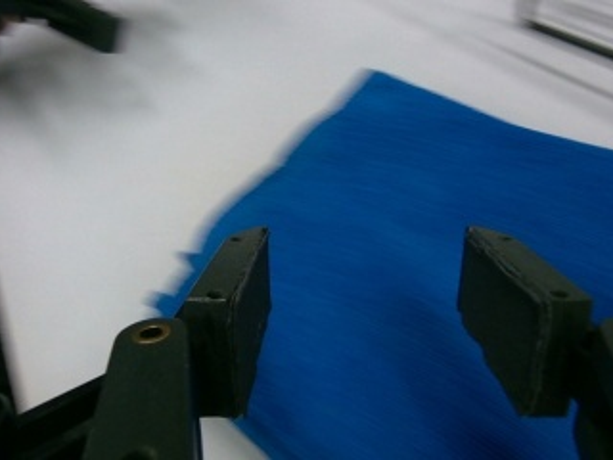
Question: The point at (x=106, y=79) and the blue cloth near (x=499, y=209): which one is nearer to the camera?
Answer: The blue cloth near (x=499, y=209).

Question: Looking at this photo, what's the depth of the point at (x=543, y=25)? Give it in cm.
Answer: 23.3 centimetres.

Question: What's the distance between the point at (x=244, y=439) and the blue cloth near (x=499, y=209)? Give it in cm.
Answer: 13.5 centimetres.

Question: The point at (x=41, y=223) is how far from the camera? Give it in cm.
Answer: 22.9 centimetres.

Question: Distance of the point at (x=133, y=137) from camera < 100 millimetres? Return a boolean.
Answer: False

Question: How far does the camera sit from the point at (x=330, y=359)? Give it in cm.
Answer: 15.3 centimetres.

